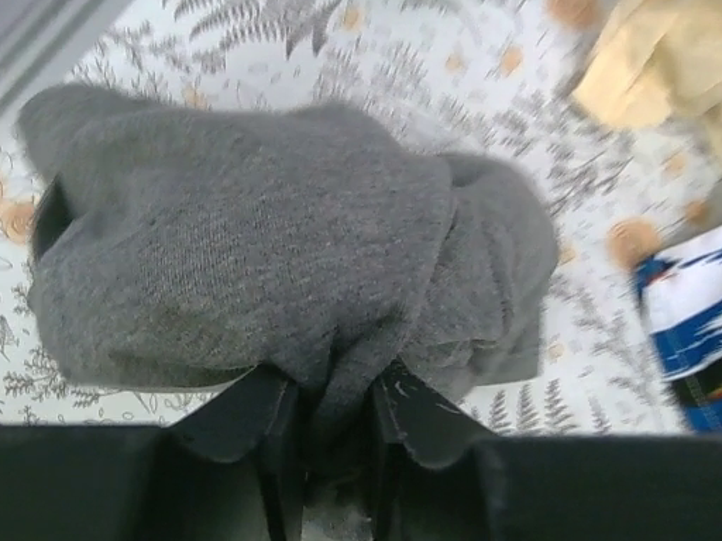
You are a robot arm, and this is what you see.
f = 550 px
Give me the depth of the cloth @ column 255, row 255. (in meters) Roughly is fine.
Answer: Approximately 0.11m.
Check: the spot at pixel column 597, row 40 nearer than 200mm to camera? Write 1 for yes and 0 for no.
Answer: 0
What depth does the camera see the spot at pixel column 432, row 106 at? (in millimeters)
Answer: Maybe 386mm.
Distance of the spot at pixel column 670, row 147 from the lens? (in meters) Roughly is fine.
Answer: Maybe 0.40m.
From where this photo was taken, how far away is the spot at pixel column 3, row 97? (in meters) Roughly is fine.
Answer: The spot at pixel column 3, row 97 sits about 0.36m away.
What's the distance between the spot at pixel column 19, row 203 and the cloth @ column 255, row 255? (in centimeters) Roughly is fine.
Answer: Roughly 31cm in a straight line.
